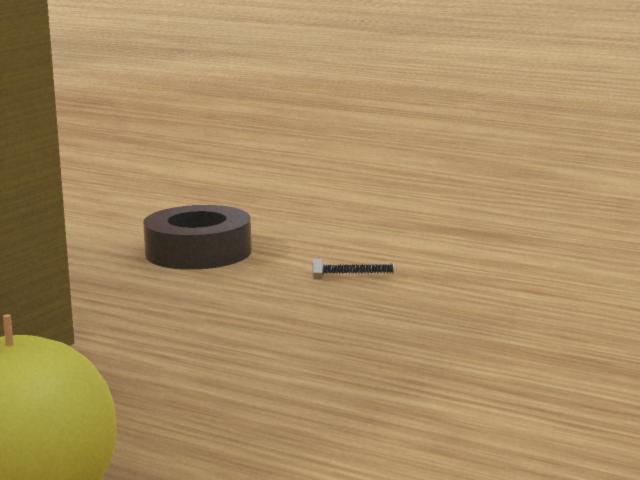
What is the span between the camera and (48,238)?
0.57 meters

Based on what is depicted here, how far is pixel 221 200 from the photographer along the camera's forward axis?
32.41 inches

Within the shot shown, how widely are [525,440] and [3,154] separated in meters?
0.24

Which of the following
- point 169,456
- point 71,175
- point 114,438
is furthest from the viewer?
point 71,175

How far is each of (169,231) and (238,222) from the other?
0.04 meters

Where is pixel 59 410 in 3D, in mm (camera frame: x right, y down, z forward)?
(-82, 54, 417)

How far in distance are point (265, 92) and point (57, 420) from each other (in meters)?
0.77

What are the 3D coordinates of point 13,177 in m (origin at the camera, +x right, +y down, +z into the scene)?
(-0.127, -0.026, 0.550)

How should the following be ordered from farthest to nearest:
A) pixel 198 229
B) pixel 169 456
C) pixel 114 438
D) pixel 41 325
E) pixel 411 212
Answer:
pixel 411 212 → pixel 198 229 → pixel 41 325 → pixel 169 456 → pixel 114 438

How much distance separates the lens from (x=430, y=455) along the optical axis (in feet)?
1.59

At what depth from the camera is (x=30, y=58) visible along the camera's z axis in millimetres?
548

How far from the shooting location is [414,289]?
25.91 inches

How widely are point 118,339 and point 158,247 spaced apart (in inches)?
4.16

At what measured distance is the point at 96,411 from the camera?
428 mm

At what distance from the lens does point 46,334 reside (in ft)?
1.91

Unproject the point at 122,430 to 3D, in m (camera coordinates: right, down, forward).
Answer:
(-0.076, 0.073, 0.509)

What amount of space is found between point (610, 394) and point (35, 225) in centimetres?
25.0

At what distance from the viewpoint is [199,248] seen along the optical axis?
69.1 cm

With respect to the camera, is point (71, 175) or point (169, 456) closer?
point (169, 456)

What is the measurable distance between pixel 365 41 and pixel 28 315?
908mm

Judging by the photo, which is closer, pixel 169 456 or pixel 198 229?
pixel 169 456

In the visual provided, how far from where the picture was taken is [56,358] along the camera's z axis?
1.409ft
